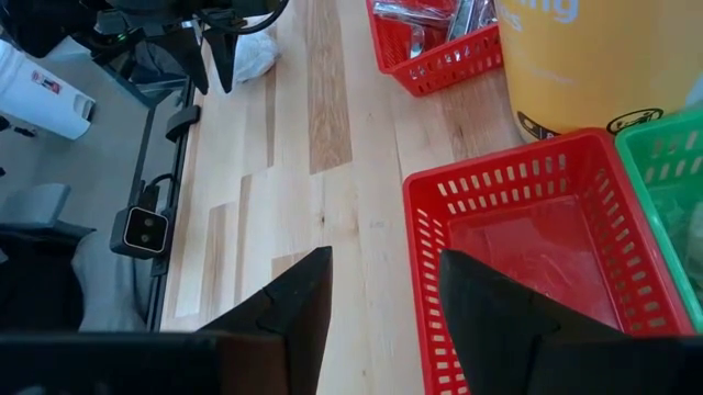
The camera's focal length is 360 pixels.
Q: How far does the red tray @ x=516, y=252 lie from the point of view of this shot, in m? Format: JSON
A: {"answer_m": 0.234}
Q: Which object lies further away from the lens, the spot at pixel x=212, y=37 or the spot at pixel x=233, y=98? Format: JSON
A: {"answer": "spot at pixel x=233, y=98"}
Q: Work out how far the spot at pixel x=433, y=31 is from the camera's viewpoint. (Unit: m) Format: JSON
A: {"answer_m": 0.323}
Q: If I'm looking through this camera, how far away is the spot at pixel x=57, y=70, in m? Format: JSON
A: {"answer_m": 2.581}
